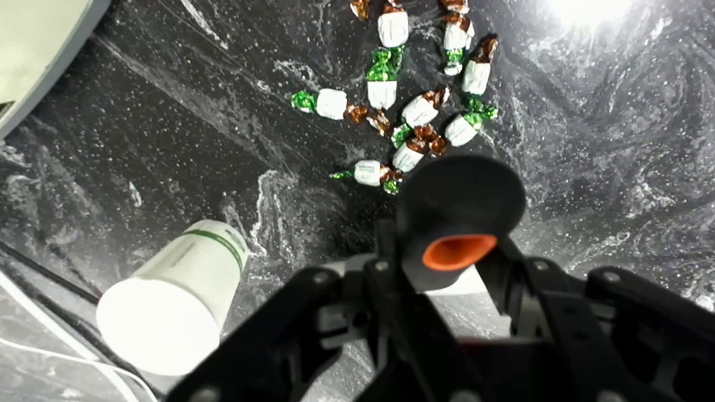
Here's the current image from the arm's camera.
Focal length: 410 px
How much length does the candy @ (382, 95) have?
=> about 43 mm
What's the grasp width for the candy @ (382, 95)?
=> about 22 mm
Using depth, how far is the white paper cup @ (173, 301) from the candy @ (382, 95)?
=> about 206 mm
